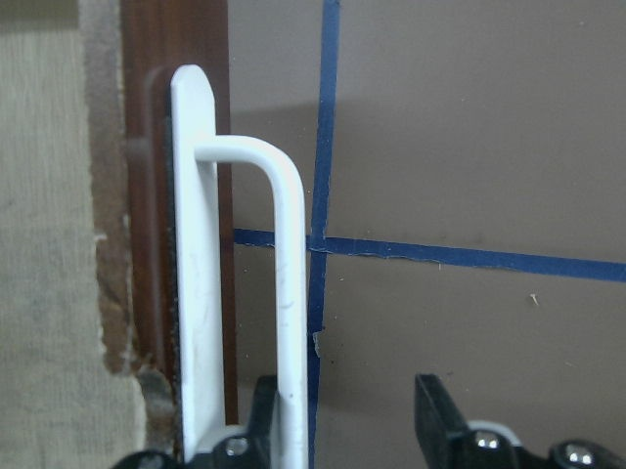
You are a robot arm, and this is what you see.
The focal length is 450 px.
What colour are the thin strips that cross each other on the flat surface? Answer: Blue
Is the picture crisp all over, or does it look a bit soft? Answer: A bit soft
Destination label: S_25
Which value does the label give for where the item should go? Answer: The label gives the destination as S_25.
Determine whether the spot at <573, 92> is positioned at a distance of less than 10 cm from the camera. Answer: no
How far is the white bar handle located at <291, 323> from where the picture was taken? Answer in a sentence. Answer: From the lens, the white bar handle located at <291, 323> is about 13.1 cm away.
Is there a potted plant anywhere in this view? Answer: No
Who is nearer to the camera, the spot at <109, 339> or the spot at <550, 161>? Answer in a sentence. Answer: Between the spot at <109, 339> and the spot at <550, 161>, the one more in the foreground is the spot at <109, 339>.
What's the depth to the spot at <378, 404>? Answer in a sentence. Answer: The camera is separated from the spot at <378, 404> by 27.6 cm.
